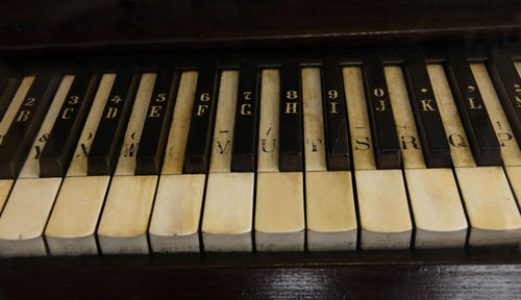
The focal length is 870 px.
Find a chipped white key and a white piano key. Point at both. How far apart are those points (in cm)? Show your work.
Chipped white key: at (323, 182), depth ≈ 43.8 cm
White piano key: at (374, 181), depth ≈ 43.7 cm
Difference in the image plane ≈ 2.5 cm
Depth difference = 43.8 - 43.7 = 0.1 cm
Total distance = √(difference in the image plane² + depth difference²) = √(2.5² + 0.1²) = 2.5 cm
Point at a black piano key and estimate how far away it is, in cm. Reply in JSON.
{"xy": [426, 114], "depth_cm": 46.6}
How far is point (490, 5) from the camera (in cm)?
48.7
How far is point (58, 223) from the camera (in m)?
0.43
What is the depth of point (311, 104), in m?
0.49
